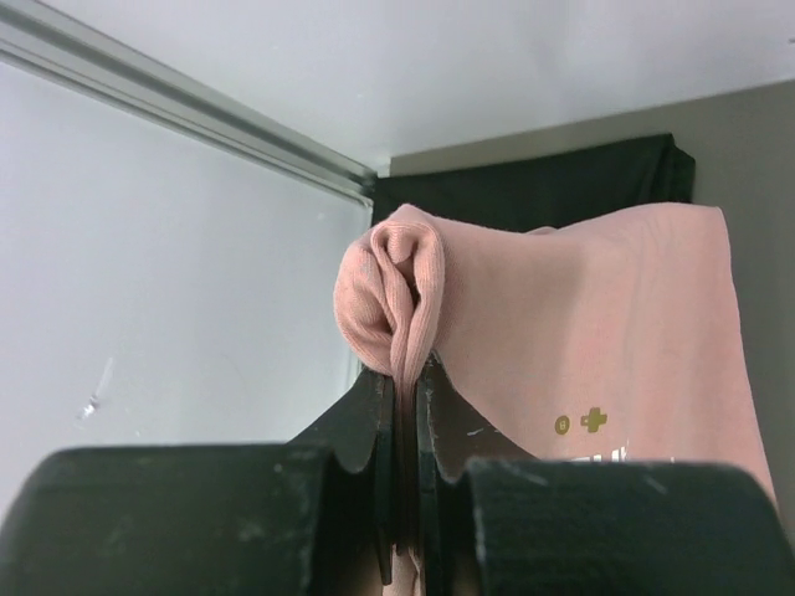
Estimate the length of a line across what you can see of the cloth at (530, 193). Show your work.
Actual size ≈ 24.6 cm
Edges: (373, 218), (695, 167)
Apparent size = √((695 − 373)² + (218 − 167)²) = 326 px
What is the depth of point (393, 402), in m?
0.100
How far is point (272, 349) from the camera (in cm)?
42.4
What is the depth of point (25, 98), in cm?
28.0
